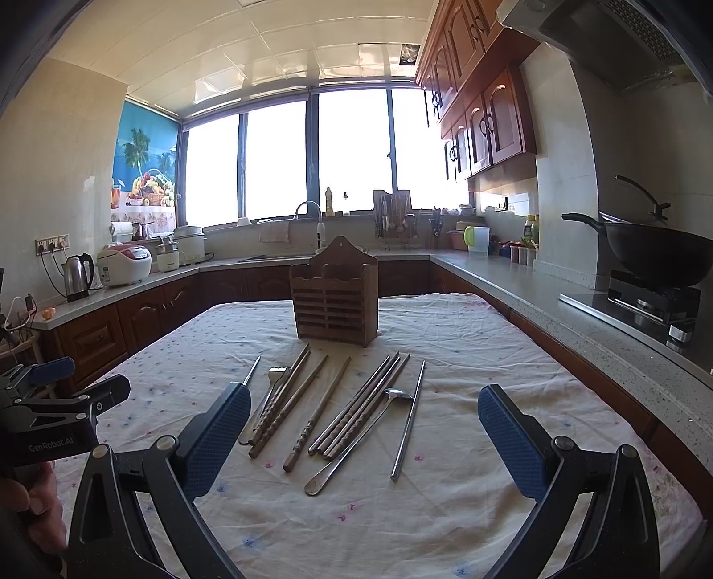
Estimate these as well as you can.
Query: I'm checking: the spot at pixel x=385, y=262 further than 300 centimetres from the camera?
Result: No.
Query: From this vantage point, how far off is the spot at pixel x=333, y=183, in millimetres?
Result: 2084
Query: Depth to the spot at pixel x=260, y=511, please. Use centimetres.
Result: 15.7
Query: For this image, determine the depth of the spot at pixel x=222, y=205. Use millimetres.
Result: 2145
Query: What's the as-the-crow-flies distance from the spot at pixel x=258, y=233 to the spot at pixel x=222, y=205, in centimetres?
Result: 57.4
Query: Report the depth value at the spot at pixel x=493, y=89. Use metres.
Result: 0.859
